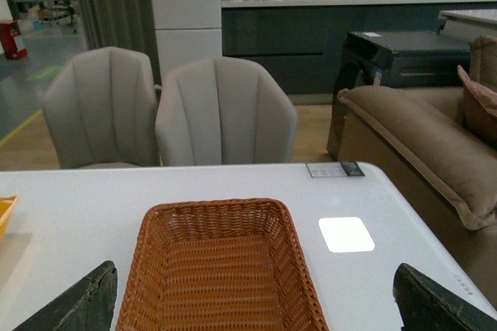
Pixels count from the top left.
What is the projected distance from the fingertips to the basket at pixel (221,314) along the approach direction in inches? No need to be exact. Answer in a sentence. To be level with the basket at pixel (221,314), the gripper must still advance 10 inches.
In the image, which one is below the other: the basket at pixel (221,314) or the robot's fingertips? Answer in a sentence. The basket at pixel (221,314) appears below the robot's fingertips in the image.
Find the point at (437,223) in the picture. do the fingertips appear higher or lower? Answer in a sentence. The fingertips are lower in the picture.
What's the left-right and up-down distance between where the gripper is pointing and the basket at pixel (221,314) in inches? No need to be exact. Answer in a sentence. Aligning the claw with the basket at pixel (221,314) in the gripper frame takes 1 inch to the left and 12 inches down.
